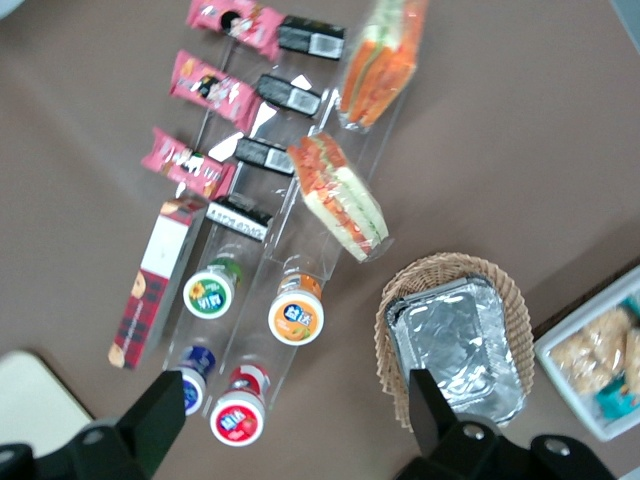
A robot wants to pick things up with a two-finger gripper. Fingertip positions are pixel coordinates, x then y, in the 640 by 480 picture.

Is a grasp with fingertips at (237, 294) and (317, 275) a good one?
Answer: No

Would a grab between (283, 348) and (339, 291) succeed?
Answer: Yes

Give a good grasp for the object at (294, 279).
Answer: [[262, 303], [332, 314]]

